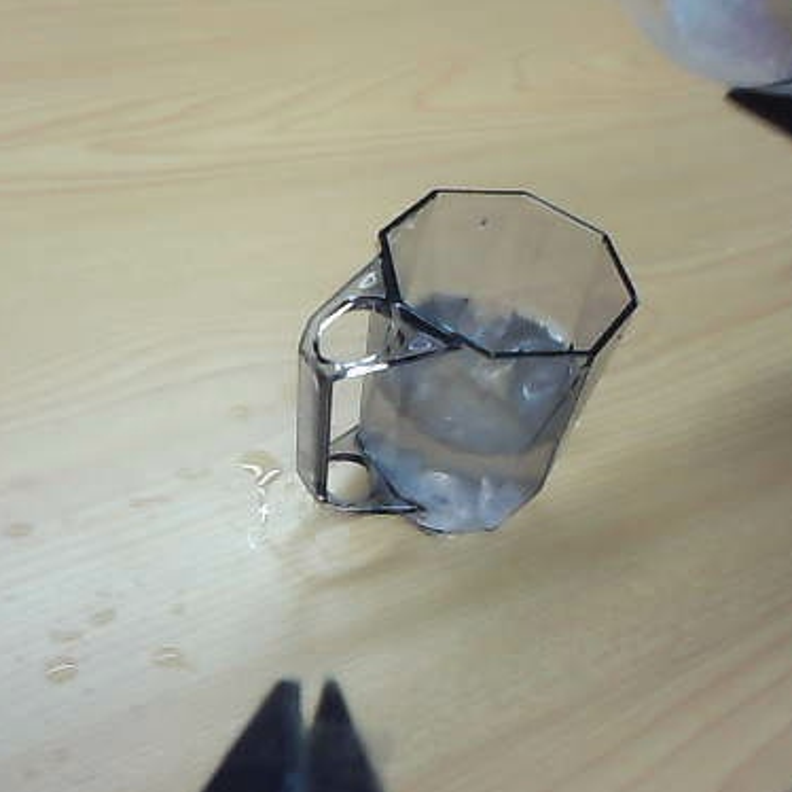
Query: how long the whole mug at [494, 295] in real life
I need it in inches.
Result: 5
